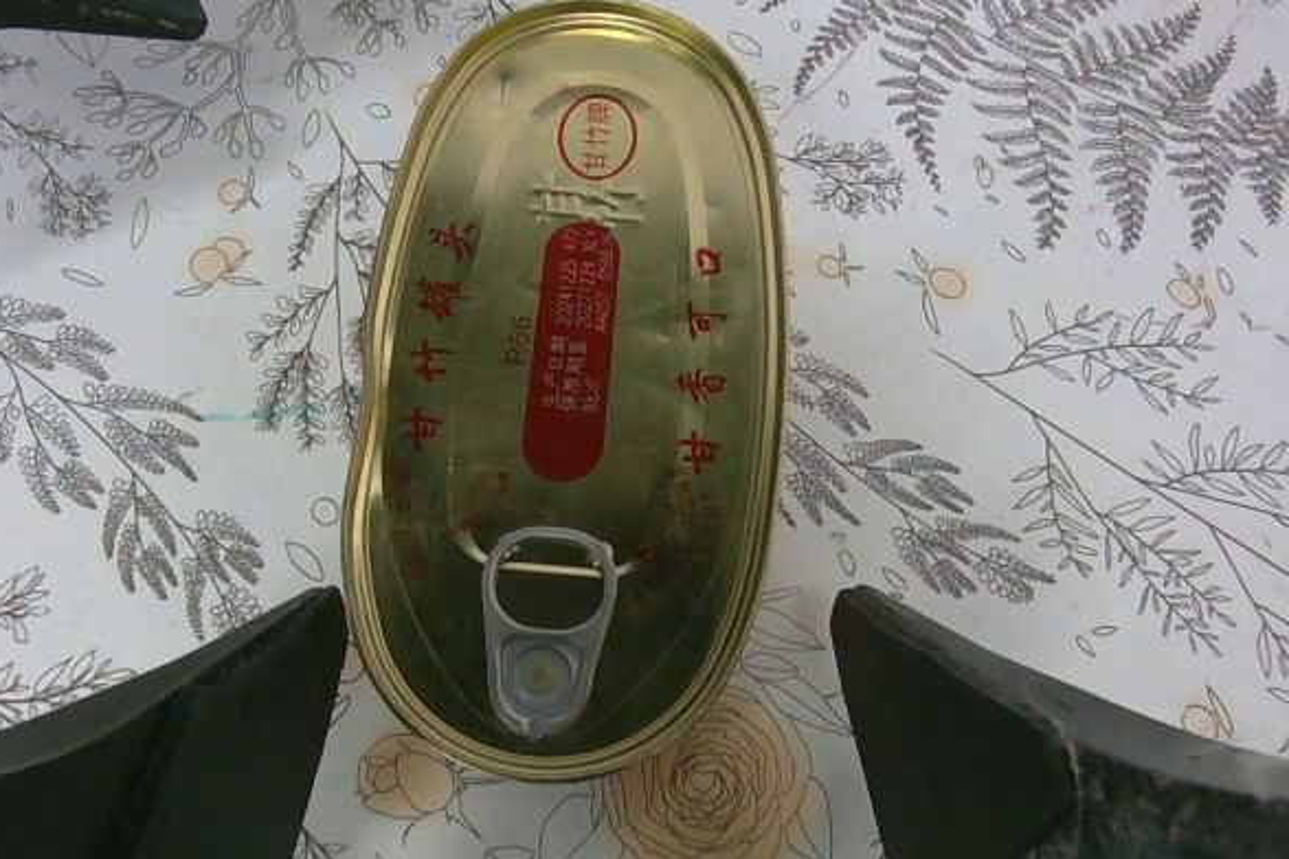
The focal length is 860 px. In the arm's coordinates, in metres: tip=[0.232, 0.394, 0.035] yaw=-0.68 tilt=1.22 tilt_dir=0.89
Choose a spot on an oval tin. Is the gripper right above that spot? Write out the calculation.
Oval tin: at (565, 480)
Where the gripper would land: (590, 609)
Error right in the image ≈ -0.004 m
Error up in the image ≈ 0.019 m
Image right, in the arm's axes = (cos(yaw), sin(yaw)) = (cos(-0.68), sin(-0.68)) = (0.778, -0.629)
Image up, in the arm's axes = (-sin(yaw), cos(yaw)) = (0.629, 0.778)
Move = error right * image right + error up * image up = -0.004 * (0.778, -0.629) + 0.019 * (0.629, 0.778) = (0.009, 0.017) m
Goal = tip + move = (0.232, 0.394) + (0.009, 0.017) = (0.241, 0.411) m
Distance to move = sqrt(0.009^2 + 0.017^2) = 0.019 m
Lined up (within 0.02 m)? 0.019 < 0.02, so yes
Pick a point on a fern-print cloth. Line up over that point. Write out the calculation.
Fern-print cloth: at (1033, 157)
Where the gripper would land: (590, 609)
Error right in the image ≈ 0.109 m
Error up in the image ≈ 0.118 m
Image right, in the arm's axes = (cos(yaw), sin(yaw)) = (cos(-0.68), sin(-0.68)) = (0.778, -0.629)
Image up, in the arm's axes = (-sin(yaw), cos(yaw)) = (0.629, 0.778)
Move = error right * image right + error up * image up = 0.109 * (0.778, -0.629) + 0.118 * (0.629, 0.778) = (0.159, 0.023) m
Goal = tip + move = (0.232, 0.394) + (0.159, 0.023) = (0.391, 0.417) m
Distance to move = sqrt(0.159^2 + 0.023^2) = 0.161 m
Lined up before the move (within 0.02 m)? 0.161 >= 0.02, so no
